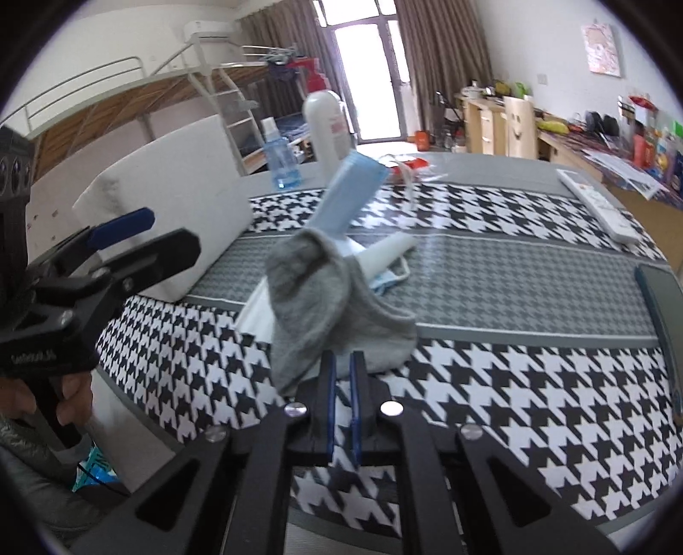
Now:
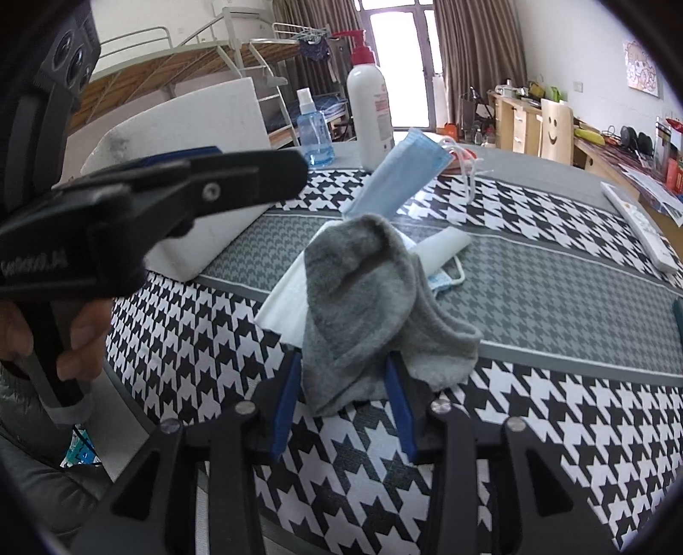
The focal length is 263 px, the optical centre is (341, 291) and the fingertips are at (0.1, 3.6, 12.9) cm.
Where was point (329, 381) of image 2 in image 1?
[289, 364]
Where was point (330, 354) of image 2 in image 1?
[290, 342]
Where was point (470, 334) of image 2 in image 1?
[405, 316]
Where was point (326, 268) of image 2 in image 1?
[279, 274]
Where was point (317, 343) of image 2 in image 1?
[278, 334]
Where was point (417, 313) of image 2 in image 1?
[358, 302]
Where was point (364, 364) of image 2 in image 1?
[317, 348]
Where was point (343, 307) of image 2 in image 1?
[297, 303]
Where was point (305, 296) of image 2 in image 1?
[268, 299]
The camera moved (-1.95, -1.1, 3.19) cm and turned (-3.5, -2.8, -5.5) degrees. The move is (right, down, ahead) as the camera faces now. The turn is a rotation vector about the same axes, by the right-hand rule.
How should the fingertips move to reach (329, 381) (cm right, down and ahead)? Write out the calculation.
Same point in image 1: (289, 364)
Lens distortion: small
Without the rotation = (289, 364) rotated by (3.5, 2.8, 5.5) degrees = (297, 342)
Disparity in y = 342 - 381 = -39 px
Pixels from centre = 342 - 291 = 51 px
Depth = (focal length * move down - pixels from centre * move ahead) / disparity = (263 * (-1.1) - 51 * 3.19) / (-39) = (-289.3 - 162.69) / (-39) = -451.99 / (-39) = 11.6 cm
Right of the camera: about -0.6 cm
Down from the camera: about 4.2 cm
Offset = (right, down, depth) - fingertips = (-0.6, 4.2, 11.6) - (0.1, 3.6, 12.9) = (-0.7, 0.6, -1.3) cm
Is that point where the fingertips would close? yes
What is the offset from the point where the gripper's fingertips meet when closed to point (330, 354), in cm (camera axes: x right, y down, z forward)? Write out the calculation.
Same point in image 1: (290, 342)
Lens distortion: small
Without the rotation = (290, 342) rotated by (3.5, 2.8, 5.5) degrees = (300, 321)
Disparity in y = 321 - 354 = -33 px
Pixels from centre = 321 - 291 = 30 px
Depth = (focal length * move down - pixels from centre * move ahead) / disparity = (263 * (-1.1) - 30 * 3.19) / (-33) = (-289.3 - 95.7) / (-33) = -385 / (-33) = 11.7 cm
Right of the camera = (x - centre x) * depth / focal length = (330 - 341) * 11.7 / 263 = -0.5 cm
Down from the camera = (y - centre y) * depth / focal length = (354 - 291) * 11.7 / 263 = 2.8 cm
Offset = (right, down, depth) - fingertips = (-0.5, 2.8, 11.7) - (0.1, 3.6, 12.9) = (-0.6, -0.8, -1.2) cm
Is that point where the fingertips would close? maybe
